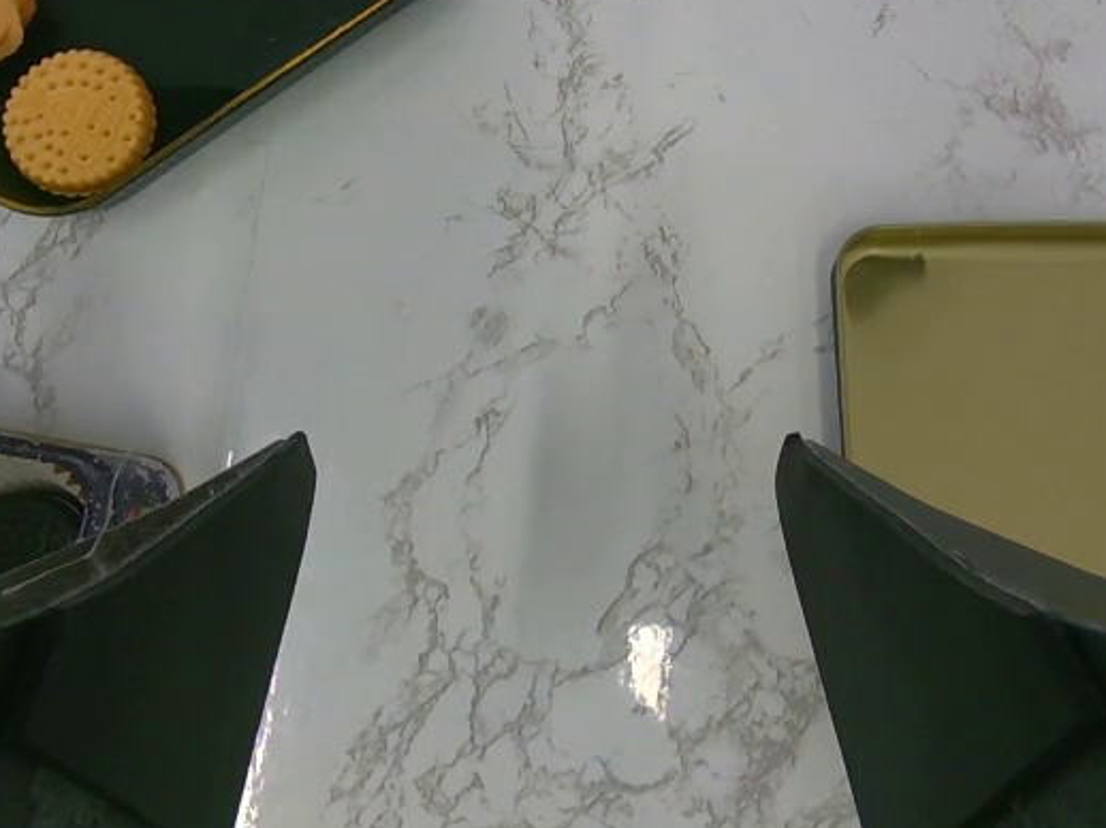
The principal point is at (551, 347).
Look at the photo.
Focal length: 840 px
Question: Identify the orange cookie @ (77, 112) and give its position relative to the camera as x, y, z in millimeters, using the axes x forward, y left, z up.
Answer: (266, 152, 76)

